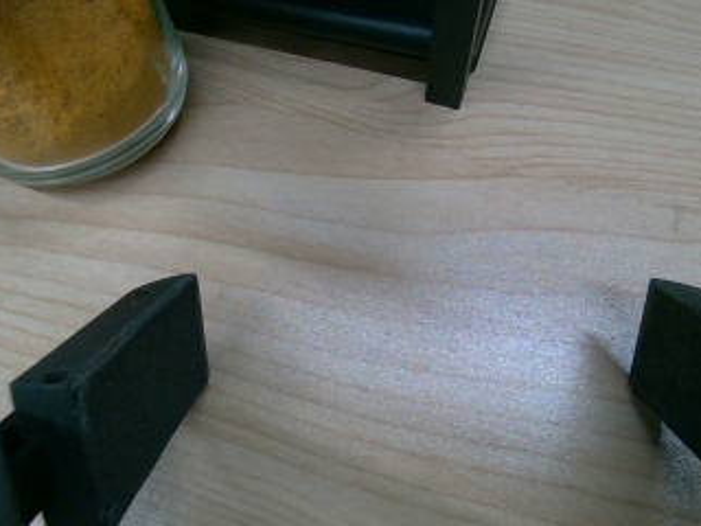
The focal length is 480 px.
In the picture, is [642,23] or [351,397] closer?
[351,397]

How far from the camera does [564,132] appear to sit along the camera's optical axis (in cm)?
10.1

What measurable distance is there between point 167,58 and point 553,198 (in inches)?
3.20

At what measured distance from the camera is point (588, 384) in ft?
0.25

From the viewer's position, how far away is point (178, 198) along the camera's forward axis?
0.10 m

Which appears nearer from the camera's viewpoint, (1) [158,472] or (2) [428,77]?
(1) [158,472]

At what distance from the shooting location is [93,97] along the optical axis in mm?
85

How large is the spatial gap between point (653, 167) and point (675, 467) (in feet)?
0.19

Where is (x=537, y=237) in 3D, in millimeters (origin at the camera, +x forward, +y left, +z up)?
(90, -36, 5)

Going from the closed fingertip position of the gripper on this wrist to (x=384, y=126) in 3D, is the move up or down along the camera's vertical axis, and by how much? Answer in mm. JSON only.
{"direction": "up", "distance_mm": 37}

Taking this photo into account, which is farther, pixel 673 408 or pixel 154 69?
pixel 154 69

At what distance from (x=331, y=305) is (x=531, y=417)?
0.125ft

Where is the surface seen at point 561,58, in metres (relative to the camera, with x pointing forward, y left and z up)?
(0.112, -0.051, 0.049)

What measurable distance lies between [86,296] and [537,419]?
0.08 meters

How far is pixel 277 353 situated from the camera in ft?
0.27

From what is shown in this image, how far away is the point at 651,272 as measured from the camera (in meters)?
0.09

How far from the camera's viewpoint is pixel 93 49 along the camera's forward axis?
8.2 cm

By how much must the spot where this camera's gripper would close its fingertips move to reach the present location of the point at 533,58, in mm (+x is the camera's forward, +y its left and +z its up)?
(0, -30, 56)

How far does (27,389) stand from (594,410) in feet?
0.25

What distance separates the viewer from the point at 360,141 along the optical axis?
0.339ft

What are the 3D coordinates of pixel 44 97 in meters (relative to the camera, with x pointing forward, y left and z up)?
(0.082, 0.051, 0.028)

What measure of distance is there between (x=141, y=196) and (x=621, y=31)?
120mm

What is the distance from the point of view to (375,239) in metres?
0.09

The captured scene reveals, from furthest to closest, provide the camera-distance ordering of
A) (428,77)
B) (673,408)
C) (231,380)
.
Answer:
(428,77), (231,380), (673,408)

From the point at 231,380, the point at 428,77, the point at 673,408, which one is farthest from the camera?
the point at 428,77

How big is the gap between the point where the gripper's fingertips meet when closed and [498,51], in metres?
0.06

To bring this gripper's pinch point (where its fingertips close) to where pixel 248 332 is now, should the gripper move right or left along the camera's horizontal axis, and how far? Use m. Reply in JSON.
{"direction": "left", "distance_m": 0.032}
